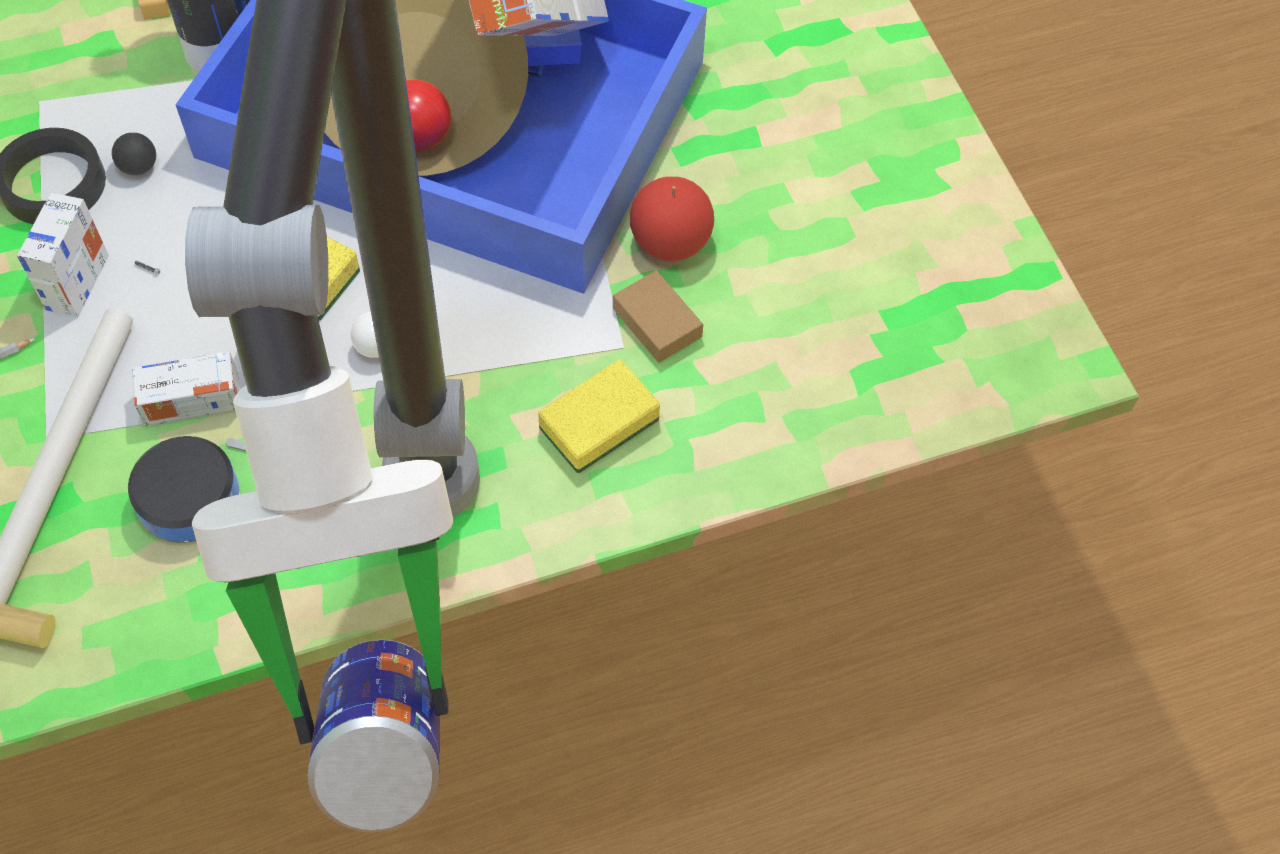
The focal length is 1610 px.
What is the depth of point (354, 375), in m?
1.400
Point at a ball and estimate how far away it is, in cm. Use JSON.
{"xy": [133, 153], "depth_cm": 147.2}
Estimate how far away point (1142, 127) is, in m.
2.438
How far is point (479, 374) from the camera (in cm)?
140.4
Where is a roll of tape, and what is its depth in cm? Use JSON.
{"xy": [40, 147], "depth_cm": 150.4}
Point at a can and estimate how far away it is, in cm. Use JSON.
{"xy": [375, 738], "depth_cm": 90.2}
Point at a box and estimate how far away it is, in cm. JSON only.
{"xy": [63, 254], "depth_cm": 137.1}
